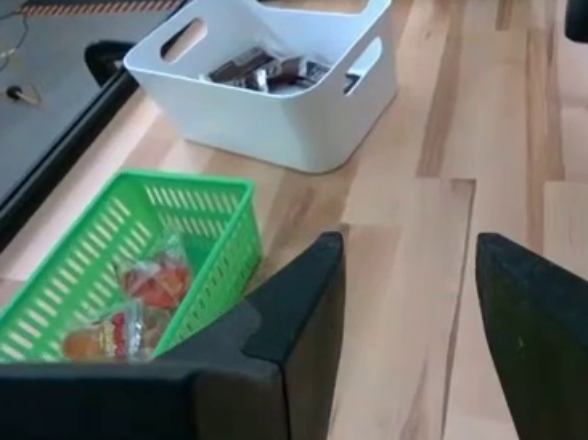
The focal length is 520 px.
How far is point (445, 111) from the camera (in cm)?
40.9
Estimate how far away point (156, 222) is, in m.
0.368
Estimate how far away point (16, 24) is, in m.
3.132
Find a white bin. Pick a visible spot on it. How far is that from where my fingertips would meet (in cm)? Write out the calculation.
Where the fingertips would meet: at (412, 254), depth: about 11.0 cm
White bin: at (301, 129), depth: about 35.3 cm
Ahead = object depth - fingertip depth = 35.3 - 11.0 = 24.3 cm
Right of the fingertips: about -5.3 cm
Down from the fingertips: about -4.2 cm
Distance = sqrt(ahead^2 + right^2 + down^2) = sqrt(24.3^2 + (-5.3)^2 + (-4.2)^2) = 25.2 cm
